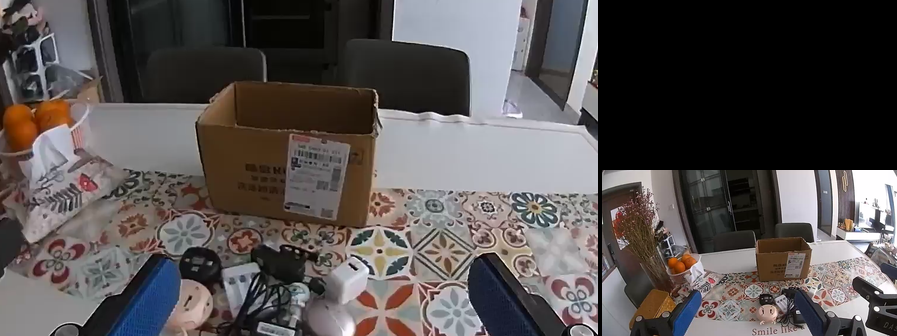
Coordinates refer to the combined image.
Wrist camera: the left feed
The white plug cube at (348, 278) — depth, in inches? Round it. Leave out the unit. 15
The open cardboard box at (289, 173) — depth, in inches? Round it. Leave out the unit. 19
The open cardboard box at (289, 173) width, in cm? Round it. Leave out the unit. 23
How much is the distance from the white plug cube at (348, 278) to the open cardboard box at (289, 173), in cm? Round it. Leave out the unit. 16
